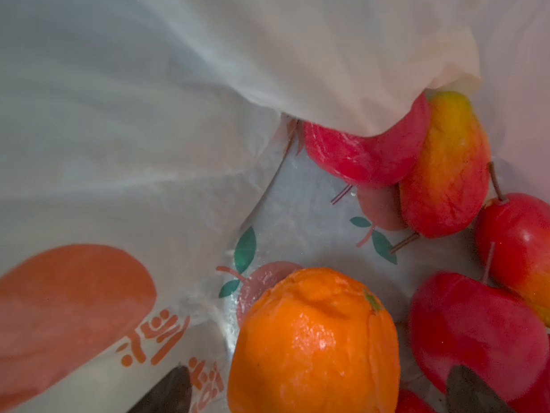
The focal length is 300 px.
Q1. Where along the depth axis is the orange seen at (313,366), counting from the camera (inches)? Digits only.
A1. 4.0

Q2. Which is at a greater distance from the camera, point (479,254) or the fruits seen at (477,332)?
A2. point (479,254)

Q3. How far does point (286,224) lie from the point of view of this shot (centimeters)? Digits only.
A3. 17.0

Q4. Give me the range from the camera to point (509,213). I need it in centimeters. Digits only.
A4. 14.3

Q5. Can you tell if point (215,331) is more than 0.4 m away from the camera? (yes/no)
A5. No.

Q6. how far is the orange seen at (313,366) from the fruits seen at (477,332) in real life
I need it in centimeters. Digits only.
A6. 7.8

